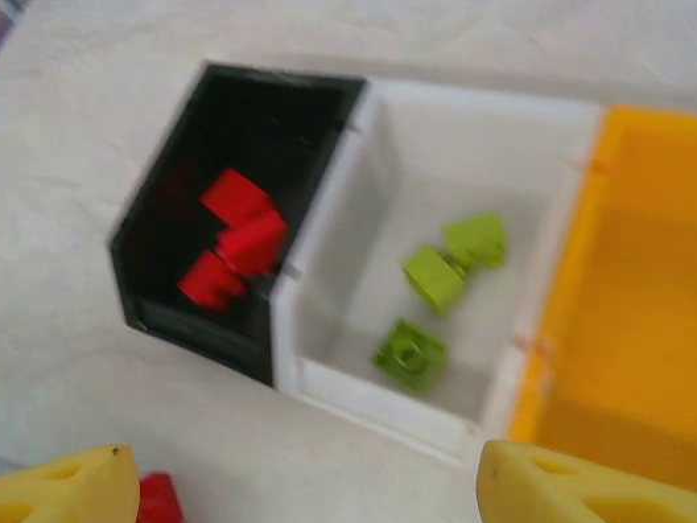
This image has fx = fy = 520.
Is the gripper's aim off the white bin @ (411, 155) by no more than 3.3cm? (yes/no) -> no
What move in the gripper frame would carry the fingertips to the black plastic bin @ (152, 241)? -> Move 9.6cm left, 5.6cm down and 24.2cm forward.
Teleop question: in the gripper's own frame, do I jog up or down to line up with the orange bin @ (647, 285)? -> Shift down.
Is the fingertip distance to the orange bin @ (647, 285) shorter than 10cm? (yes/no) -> no
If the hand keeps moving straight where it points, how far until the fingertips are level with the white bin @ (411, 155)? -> The white bin @ (411, 155): 26.3cm.
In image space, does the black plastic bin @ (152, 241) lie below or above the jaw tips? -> The black plastic bin @ (152, 241) appears above the jaw tips in the image.
